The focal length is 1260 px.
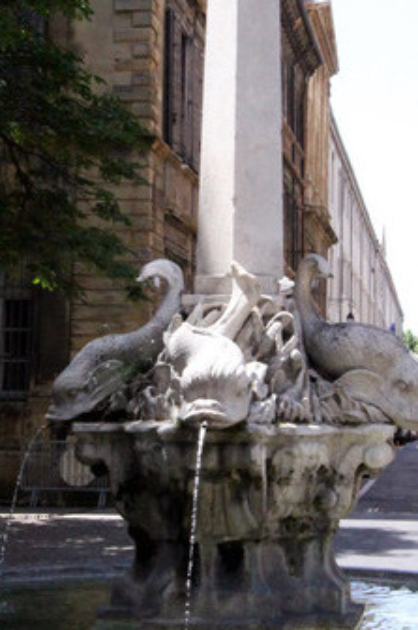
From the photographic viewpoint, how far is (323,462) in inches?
277

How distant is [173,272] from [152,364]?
2.21 feet

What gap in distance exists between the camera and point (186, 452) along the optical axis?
6819mm

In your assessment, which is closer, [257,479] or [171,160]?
[257,479]

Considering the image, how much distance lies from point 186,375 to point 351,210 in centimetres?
6591

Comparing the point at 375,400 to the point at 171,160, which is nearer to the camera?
the point at 375,400

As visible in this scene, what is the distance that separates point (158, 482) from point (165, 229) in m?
16.6

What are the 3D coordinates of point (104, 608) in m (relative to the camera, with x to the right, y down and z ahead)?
(-0.63, 1.77, 7.61)

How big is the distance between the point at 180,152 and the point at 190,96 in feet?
6.98

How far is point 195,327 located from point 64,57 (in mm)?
9595

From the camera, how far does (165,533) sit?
24.1ft

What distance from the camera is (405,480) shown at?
105ft

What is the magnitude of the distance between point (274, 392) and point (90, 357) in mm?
1201

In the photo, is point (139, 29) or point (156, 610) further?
point (139, 29)

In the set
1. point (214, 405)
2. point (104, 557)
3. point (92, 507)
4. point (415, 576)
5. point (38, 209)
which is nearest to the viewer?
point (214, 405)

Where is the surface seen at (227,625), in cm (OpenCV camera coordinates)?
(11, 173, 702)

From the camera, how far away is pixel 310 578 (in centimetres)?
742

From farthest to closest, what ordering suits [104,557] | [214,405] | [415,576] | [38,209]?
[38,209]
[104,557]
[415,576]
[214,405]

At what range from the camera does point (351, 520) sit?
19.6m

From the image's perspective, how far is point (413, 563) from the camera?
1397cm

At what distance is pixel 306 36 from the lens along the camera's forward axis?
44816 millimetres

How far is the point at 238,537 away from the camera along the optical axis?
704 cm

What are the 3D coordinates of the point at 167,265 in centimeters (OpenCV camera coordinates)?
(-26, -31, 789)
